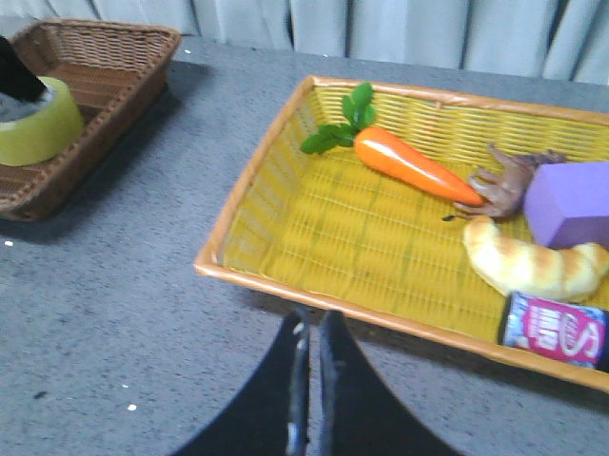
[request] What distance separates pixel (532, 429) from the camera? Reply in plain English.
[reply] The camera is separated from pixel (532, 429) by 33.7 cm.
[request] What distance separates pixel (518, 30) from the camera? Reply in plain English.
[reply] The camera is separated from pixel (518, 30) by 58.8 cm.
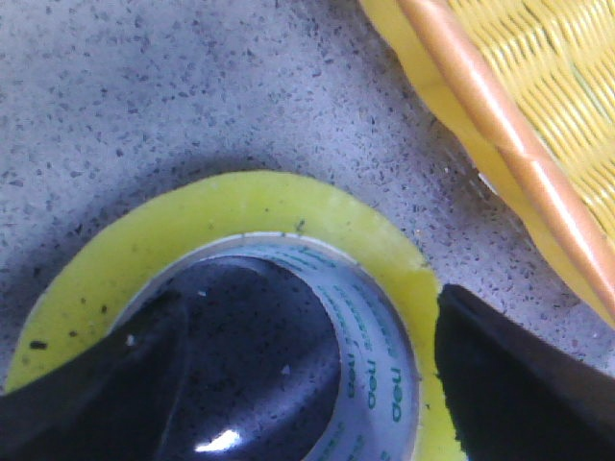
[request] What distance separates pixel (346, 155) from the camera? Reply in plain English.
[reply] The camera is separated from pixel (346, 155) by 17.5 cm.
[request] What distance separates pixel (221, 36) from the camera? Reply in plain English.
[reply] The camera is separated from pixel (221, 36) by 16.6 cm.
